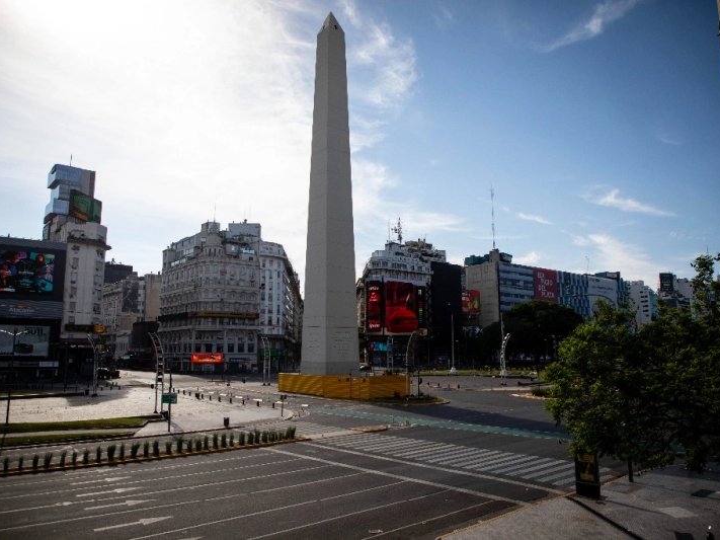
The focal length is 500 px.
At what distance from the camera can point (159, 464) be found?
77.5 feet

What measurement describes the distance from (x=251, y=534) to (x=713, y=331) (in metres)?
12.8

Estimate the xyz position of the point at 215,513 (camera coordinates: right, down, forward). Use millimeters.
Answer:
(-4657, 7809, 16097)

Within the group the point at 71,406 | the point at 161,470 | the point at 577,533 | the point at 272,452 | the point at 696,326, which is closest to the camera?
the point at 696,326

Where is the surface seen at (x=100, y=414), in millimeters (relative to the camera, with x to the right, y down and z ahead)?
(-21555, 12030, 41501)

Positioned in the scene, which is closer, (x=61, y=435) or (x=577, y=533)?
(x=577, y=533)

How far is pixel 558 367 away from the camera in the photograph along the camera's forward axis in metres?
13.7

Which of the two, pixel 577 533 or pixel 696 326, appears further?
pixel 577 533

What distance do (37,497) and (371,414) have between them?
89.5 ft

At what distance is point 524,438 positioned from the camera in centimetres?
3057

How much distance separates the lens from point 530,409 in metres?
45.0

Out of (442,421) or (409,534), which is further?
(442,421)

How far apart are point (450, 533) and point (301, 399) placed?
41.3 m

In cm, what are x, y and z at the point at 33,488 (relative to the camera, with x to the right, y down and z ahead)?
(-1247, 836, 1906)

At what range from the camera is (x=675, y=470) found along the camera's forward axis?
73.2 ft

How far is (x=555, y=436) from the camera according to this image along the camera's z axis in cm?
3143

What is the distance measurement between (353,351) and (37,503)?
4110cm

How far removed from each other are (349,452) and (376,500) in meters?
8.90

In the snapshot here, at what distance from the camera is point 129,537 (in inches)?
549

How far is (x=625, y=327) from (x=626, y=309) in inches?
46.3

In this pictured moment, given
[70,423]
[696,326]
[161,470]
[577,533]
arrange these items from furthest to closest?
[70,423], [161,470], [577,533], [696,326]

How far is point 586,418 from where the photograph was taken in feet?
40.0

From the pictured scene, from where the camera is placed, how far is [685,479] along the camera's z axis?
20.6 meters
